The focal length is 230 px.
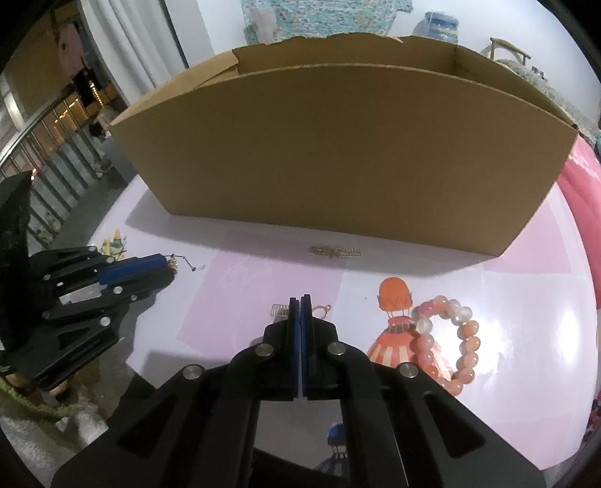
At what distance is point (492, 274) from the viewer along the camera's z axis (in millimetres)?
116

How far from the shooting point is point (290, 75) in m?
0.070

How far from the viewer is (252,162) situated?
11.9 centimetres

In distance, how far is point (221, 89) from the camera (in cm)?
8.0

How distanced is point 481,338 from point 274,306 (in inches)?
5.20

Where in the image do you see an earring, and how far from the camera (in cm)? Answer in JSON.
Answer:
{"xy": [281, 311], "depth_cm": 13.6}

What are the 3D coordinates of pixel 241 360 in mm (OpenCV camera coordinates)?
(-19, 39, 71)

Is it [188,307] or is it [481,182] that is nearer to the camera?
[481,182]

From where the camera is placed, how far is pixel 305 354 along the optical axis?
0.251 ft

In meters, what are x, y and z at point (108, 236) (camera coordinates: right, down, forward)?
(-0.232, -0.014, 0.213)

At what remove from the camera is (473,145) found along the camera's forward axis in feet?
0.226

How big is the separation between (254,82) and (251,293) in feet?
0.395

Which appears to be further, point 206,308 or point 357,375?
point 206,308

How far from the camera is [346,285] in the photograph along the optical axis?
0.449 ft

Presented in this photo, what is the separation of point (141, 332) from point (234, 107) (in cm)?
16.9

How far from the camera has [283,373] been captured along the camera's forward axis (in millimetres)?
70

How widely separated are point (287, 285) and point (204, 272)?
65 mm

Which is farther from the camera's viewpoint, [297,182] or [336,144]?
[297,182]
